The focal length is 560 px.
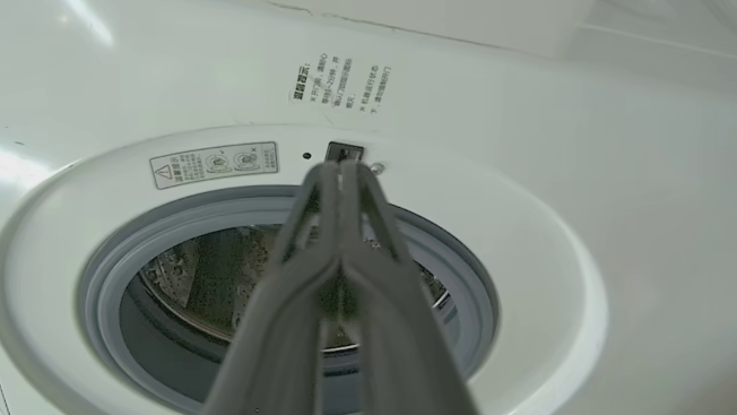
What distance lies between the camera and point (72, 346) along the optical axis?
0.478m

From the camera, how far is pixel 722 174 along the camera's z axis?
0.345 meters

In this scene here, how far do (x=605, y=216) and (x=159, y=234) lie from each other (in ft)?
0.964

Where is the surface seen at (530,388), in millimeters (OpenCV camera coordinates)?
(151, 168, 551)

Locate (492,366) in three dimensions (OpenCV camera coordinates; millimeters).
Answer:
(110, 142, 525)

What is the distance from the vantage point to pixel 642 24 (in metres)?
0.360

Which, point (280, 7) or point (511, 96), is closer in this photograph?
point (280, 7)

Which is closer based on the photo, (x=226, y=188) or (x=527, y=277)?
(x=226, y=188)

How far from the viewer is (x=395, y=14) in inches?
10.93

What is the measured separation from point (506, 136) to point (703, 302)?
0.780 ft

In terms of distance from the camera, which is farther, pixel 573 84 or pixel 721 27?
pixel 721 27

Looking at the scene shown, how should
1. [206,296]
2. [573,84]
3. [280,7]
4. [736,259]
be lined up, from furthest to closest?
[206,296] > [736,259] > [573,84] > [280,7]

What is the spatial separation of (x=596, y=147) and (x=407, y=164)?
0.356ft

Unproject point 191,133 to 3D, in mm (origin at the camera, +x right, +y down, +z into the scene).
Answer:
(-105, -44, 323)

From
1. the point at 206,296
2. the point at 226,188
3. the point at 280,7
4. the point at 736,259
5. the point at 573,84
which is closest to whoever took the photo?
the point at 280,7

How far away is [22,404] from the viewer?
1.693ft

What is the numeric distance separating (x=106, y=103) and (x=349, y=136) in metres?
0.137

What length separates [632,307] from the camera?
433mm

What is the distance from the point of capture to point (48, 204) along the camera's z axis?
35.2cm

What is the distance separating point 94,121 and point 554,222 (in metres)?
0.293

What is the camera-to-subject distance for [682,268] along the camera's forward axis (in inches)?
15.98

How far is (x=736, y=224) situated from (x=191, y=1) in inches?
14.29

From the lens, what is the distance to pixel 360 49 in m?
0.271
